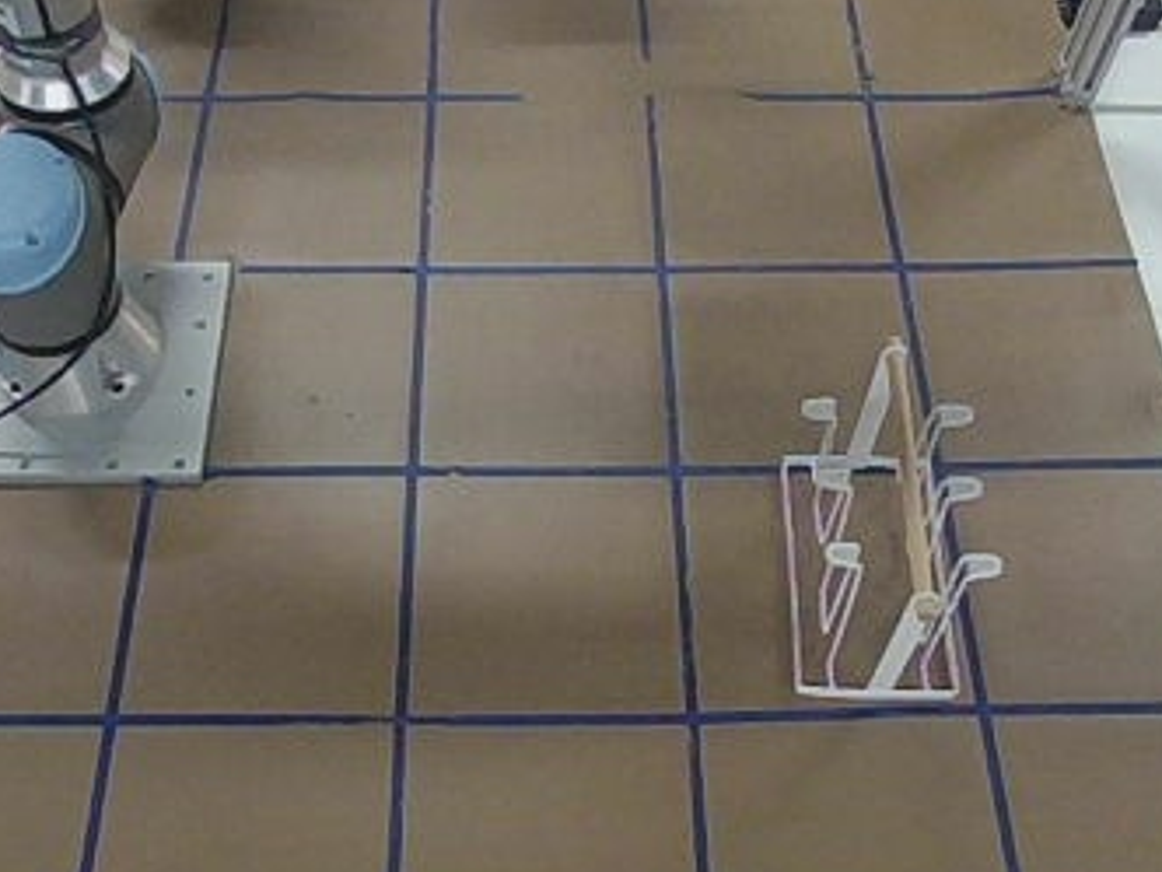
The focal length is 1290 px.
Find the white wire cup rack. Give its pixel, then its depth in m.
(873, 593), 1.117 m
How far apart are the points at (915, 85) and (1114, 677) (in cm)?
71.4
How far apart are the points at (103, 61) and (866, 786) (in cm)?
85.8
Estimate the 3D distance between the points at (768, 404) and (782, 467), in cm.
7.3
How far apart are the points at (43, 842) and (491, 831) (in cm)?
35.2
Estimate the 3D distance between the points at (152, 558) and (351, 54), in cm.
65.7
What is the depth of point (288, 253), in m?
1.312
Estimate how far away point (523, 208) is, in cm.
134.4
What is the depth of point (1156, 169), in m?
1.467
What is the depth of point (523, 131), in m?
1.398
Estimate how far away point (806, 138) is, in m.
1.393
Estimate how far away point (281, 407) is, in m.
1.221
